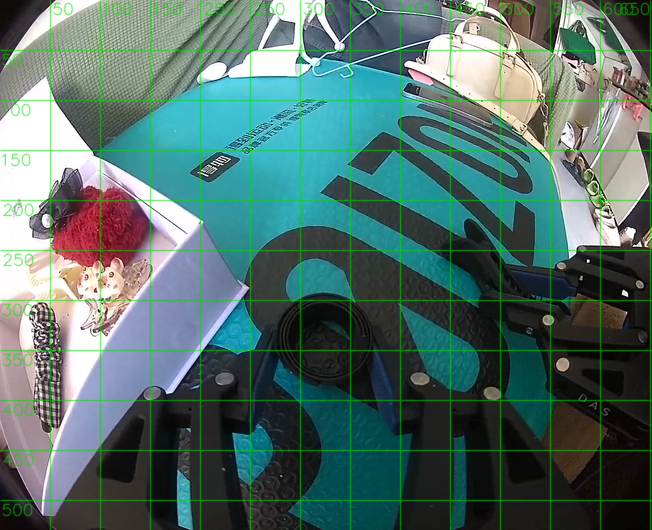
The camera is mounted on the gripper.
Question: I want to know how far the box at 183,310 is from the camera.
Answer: 9.8 cm

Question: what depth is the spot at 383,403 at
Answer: 7.7 cm

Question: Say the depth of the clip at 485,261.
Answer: 12.6 cm

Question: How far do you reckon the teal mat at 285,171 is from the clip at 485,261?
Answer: 16.3 cm

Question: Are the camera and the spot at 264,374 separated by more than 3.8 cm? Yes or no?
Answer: Yes

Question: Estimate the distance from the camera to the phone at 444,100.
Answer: 28.9 cm

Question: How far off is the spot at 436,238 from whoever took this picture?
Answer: 15.9 cm

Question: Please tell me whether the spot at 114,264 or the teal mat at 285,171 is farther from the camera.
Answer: The teal mat at 285,171

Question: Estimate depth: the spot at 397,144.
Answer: 21.7 cm

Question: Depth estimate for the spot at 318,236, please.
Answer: 16.1 cm

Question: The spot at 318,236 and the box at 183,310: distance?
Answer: 9.4 cm

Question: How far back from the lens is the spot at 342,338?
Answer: 12.3 cm

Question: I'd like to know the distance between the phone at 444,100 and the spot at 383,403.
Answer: 40.0 cm

